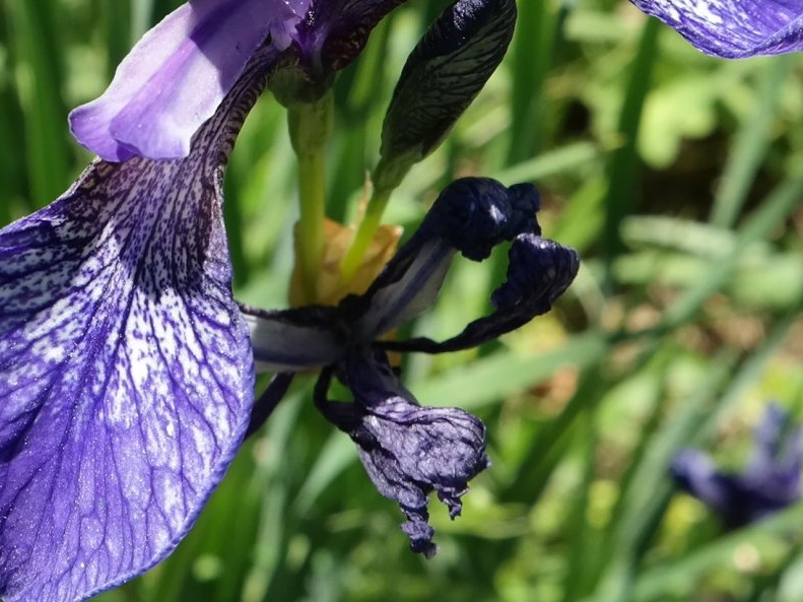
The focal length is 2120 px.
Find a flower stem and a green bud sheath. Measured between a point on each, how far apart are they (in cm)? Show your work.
Flower stem: at (311, 186), depth ≈ 16.9 cm
Green bud sheath: at (447, 74), depth ≈ 16.0 cm
Difference in the image plane ≈ 1.4 cm
Depth difference = 16.9 - 16.0 = 0.9 cm
Straight-line distance = √(difference in the image plane² + depth difference²) = √(1.4² + 0.9²) = 1.7 cm
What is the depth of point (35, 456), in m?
0.15
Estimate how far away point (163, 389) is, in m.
0.15
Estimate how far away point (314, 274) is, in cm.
17.0
